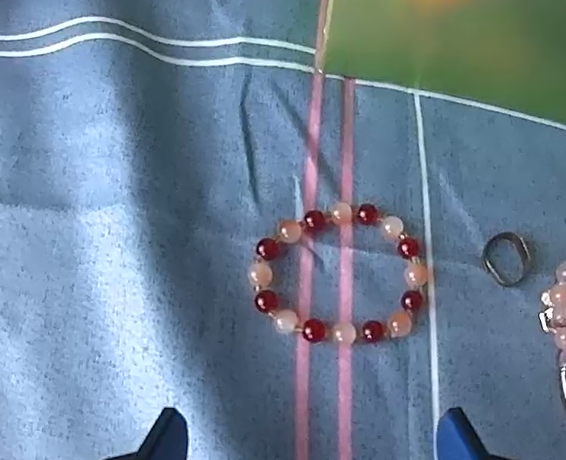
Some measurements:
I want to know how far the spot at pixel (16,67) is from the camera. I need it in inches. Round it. Depth: 8 in.
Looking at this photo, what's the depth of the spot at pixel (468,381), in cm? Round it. Looks like 15 cm.
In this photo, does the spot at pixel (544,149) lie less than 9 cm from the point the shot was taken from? no
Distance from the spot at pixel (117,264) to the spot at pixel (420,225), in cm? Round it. Straight line: 11 cm.
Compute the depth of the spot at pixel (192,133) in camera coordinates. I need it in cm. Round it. Depth: 19 cm.
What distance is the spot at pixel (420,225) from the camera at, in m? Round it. Somewhere near 0.17 m.
